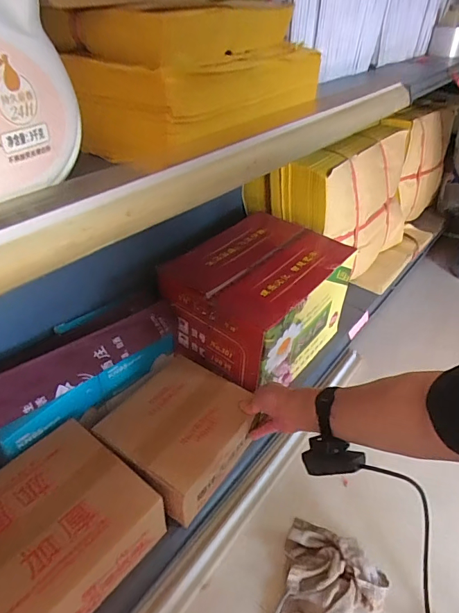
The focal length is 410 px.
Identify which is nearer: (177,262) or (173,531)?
(173,531)

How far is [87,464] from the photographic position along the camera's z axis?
0.55 meters

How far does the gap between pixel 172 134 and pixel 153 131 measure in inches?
0.67

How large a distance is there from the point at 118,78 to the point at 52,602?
0.51 metres

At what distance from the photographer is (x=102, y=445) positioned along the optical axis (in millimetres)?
564

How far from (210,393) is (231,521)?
0.25 metres

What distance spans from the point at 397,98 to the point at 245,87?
1.063 feet

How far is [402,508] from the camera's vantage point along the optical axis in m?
0.69

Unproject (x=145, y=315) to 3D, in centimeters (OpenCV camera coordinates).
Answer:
(-13.6, 1.5, 66.9)

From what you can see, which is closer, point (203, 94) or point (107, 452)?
point (203, 94)

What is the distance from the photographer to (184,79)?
1.039 feet

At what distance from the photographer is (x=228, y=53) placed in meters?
0.39

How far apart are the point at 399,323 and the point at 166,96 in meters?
1.06

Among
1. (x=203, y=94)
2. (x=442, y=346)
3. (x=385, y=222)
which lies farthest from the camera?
(x=442, y=346)

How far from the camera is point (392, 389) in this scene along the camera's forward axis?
411 mm

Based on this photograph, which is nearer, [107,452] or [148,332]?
[107,452]

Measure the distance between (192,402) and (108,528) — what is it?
0.673ft

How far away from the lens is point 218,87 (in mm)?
349

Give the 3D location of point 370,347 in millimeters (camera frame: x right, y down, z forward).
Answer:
(419, 122, 1214)

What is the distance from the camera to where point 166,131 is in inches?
12.91

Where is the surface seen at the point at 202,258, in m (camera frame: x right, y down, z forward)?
(-0.046, -0.082, 0.707)

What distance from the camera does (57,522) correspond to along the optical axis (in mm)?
487

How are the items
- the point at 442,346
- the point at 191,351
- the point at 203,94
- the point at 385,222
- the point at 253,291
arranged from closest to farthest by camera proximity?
the point at 203,94 → the point at 253,291 → the point at 191,351 → the point at 385,222 → the point at 442,346
